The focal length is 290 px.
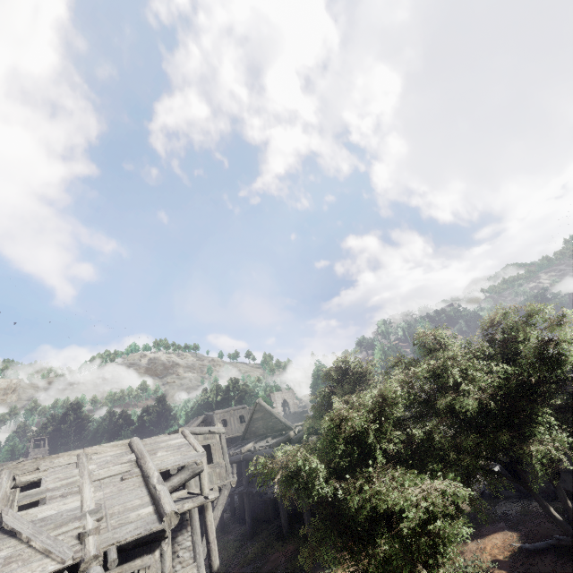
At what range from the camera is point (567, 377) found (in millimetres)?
9320

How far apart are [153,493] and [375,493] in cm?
816

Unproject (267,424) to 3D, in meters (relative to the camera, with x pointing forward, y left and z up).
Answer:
(25.17, 1.69, -12.15)

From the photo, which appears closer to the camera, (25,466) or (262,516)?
(25,466)

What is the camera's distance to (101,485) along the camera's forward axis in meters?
11.0

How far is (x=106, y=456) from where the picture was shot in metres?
12.9

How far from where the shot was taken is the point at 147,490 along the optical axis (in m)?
10.8

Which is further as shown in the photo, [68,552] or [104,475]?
[104,475]

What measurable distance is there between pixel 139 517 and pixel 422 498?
9084 millimetres

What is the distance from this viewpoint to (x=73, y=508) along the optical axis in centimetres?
972

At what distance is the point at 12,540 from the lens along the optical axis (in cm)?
836

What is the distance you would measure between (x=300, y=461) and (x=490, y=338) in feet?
31.2

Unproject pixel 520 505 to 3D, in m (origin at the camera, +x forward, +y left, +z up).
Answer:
(13.16, -10.75, -10.05)

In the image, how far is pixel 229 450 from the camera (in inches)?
1044

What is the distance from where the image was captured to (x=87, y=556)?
309 inches

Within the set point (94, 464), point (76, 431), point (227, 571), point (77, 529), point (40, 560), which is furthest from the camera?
point (76, 431)

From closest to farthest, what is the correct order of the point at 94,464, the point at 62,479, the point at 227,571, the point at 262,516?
the point at 62,479
the point at 94,464
the point at 227,571
the point at 262,516

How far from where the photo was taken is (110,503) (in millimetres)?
10055

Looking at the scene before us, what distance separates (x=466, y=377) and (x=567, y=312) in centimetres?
321

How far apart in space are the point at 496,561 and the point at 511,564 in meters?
0.49

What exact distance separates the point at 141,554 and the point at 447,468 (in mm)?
9822

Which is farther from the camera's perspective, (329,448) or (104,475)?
(104,475)

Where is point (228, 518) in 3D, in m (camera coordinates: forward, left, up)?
(26.75, 5.39, -21.69)
